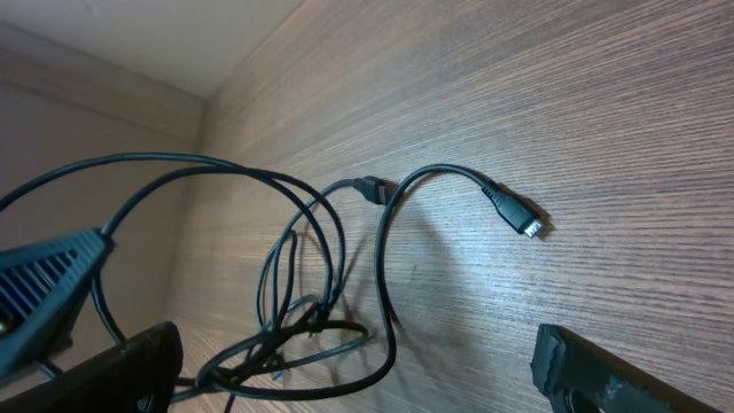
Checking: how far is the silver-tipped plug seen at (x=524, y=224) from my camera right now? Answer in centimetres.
~20.6 centimeters

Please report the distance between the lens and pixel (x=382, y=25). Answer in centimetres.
~36.7 centimeters

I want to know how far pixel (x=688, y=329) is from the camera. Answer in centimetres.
~15.0 centimeters

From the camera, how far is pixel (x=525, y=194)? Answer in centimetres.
~21.7 centimeters

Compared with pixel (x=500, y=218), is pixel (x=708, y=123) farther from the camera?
No

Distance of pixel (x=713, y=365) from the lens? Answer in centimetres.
~14.3 centimeters

